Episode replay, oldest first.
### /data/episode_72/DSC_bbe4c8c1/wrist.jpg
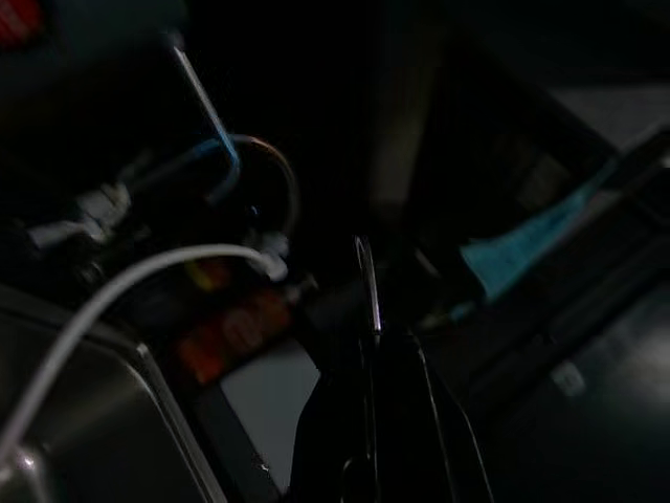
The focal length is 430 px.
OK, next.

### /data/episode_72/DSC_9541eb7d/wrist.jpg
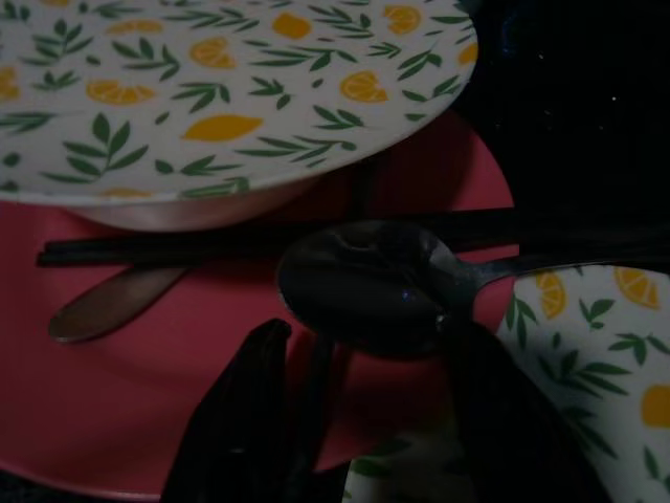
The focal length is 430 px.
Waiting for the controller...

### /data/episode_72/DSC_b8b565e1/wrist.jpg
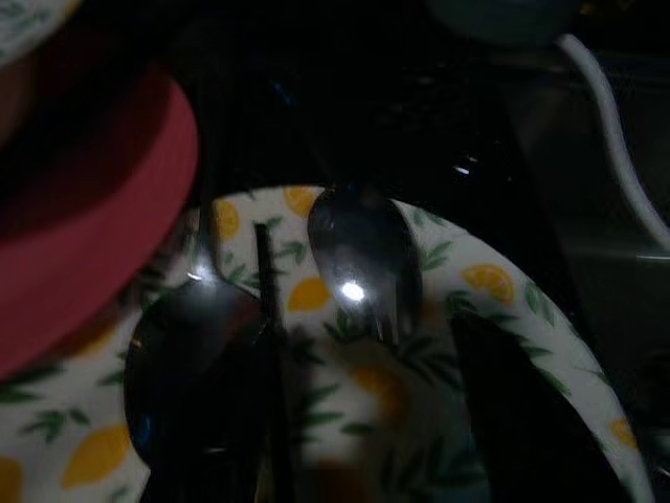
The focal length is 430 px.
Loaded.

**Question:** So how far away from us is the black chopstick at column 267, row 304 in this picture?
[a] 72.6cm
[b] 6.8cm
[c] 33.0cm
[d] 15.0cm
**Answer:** d

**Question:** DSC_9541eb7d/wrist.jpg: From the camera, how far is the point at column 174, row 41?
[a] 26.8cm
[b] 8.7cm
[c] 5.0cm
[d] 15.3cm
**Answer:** d

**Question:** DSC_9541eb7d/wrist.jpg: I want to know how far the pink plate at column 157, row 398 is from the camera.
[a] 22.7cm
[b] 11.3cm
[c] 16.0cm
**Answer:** b

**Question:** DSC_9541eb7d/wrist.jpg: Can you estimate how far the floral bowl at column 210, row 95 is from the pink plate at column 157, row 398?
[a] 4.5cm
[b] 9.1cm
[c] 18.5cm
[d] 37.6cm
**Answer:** b

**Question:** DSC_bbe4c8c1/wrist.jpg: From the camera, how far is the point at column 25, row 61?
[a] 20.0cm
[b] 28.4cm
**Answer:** b

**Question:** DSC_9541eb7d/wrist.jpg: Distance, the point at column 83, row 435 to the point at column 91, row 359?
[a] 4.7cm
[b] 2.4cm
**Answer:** b

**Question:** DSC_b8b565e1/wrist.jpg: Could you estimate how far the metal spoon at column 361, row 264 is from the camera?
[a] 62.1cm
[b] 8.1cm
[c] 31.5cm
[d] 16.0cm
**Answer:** d

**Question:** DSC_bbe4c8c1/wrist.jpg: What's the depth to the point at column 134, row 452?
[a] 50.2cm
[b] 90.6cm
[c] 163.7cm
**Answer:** a

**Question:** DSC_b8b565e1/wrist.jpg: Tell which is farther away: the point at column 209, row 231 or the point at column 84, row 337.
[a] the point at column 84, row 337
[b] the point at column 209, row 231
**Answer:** b

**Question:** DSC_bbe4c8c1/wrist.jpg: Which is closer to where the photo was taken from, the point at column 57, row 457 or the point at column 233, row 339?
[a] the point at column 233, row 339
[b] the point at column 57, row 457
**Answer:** b

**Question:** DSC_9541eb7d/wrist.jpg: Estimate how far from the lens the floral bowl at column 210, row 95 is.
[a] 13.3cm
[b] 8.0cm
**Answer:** a

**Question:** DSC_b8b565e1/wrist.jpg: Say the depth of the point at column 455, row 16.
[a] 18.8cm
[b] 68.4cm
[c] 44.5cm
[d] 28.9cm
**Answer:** d

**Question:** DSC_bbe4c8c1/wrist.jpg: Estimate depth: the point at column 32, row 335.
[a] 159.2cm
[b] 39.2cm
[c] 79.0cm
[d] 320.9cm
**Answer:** b

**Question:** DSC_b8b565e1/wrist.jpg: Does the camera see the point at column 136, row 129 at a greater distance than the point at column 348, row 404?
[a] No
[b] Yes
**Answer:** b

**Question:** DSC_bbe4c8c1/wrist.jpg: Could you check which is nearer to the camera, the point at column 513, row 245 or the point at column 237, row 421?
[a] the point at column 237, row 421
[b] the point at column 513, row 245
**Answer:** b

